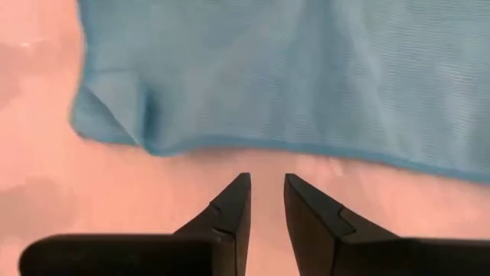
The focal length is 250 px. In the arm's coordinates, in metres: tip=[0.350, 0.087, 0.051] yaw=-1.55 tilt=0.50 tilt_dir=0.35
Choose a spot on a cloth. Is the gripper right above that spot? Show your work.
Cloth: at (338, 77)
Spot straight below the gripper: (276, 176)
Error right in the picture ≈ 0.041 m
Error up in the picture ≈ 0.066 m
Picture right, in the arm's axes = (cos(yaw), sin(yaw)) = (cos(-1.55), sin(-1.55)) = (0.021, -1.000)
Picture up, in the arm's axes = (-sin(yaw), cos(yaw)) = (1.000, 0.021)
Move = error right × picture right + error up × picture up = 0.041 × (0.021, -1.000) + 0.066 × (1.000, 0.021) = (0.067, -0.040) m
New position = tip + move = (0.350, 0.087) + (0.067, -0.040) = (0.417, 0.047) m
Length of the move = √(0.067² + (-0.040)²) = 0.078 m
Lined up (within 0.02 m)? 0.078 ≥ 0.02, so no
